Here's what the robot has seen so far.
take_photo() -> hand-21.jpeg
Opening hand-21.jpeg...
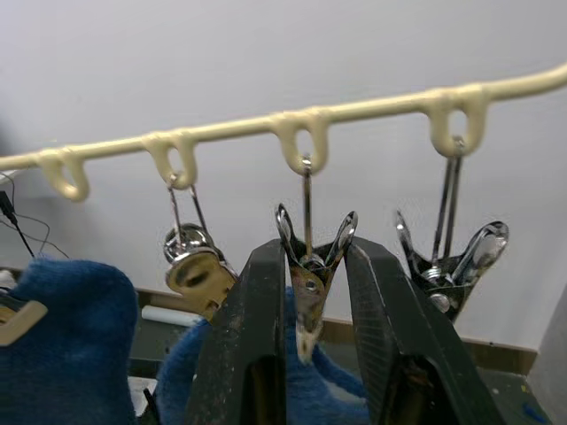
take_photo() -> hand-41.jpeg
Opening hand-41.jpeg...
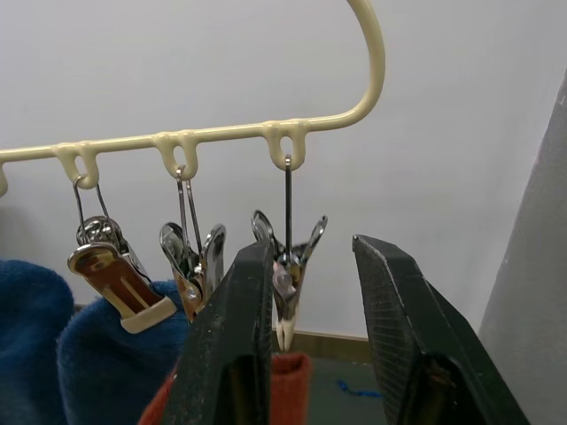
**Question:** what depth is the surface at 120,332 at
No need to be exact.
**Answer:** About 18 centimeters.

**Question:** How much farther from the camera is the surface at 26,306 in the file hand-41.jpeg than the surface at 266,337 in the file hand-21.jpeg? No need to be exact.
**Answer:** 13 centimeters.

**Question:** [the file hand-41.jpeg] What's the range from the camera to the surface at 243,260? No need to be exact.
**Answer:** About 8 centimeters.

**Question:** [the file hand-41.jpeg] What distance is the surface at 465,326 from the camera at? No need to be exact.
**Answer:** About 6 centimeters.

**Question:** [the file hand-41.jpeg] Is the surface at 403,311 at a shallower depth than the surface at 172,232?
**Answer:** Yes.

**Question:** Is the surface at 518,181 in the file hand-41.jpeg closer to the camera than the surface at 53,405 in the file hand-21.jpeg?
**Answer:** No.

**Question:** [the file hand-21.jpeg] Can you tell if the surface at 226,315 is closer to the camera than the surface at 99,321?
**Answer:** Yes.

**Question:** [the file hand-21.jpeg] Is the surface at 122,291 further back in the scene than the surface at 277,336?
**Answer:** Yes.

